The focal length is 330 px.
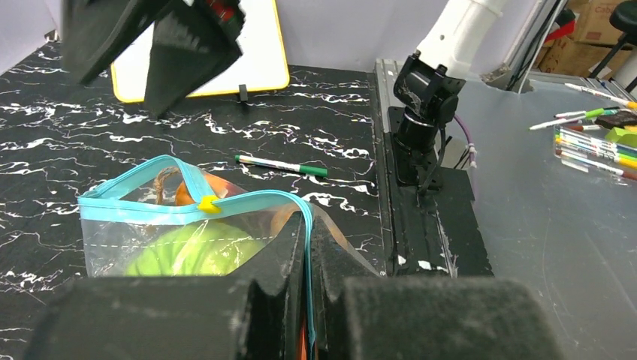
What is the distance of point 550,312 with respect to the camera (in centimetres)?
36.8

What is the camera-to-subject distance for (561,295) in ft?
1.259

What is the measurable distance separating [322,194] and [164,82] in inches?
10.70

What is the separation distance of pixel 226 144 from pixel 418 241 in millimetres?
324

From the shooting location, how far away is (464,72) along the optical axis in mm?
425

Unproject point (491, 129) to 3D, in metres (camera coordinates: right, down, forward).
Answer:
(0.335, -0.101, 0.603)

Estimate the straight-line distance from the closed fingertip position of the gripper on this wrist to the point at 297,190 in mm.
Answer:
317

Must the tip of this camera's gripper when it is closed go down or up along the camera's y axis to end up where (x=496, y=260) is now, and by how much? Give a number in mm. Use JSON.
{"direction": "down", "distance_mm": 80}

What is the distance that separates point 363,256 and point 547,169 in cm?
38.0

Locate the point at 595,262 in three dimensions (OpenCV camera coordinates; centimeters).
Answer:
(37.0, 10.4, 42.0)

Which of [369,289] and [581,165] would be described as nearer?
[369,289]

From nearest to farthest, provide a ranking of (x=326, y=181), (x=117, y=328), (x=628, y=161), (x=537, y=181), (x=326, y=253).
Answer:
(x=117, y=328)
(x=326, y=253)
(x=326, y=181)
(x=537, y=181)
(x=628, y=161)

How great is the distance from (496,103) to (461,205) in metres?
0.324

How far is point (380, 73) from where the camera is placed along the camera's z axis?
0.711 meters

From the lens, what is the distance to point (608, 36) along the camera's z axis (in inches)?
87.51

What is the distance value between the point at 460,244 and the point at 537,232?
12.3cm

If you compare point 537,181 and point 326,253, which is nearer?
point 326,253

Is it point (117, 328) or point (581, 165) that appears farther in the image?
point (581, 165)

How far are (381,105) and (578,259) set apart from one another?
39.0 cm

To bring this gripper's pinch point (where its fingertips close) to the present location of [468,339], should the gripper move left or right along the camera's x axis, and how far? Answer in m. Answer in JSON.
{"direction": "right", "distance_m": 0.016}

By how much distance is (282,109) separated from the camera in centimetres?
59.3

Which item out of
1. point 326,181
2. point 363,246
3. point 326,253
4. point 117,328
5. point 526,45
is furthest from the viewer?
point 526,45

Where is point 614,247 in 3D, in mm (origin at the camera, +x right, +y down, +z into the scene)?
(413, 89, 438)

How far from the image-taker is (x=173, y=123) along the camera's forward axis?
0.545 metres

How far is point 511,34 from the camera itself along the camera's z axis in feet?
2.197

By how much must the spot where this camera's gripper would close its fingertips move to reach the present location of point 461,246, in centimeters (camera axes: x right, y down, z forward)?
(19.5, 6.3, 26.9)

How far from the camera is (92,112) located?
54.8 cm
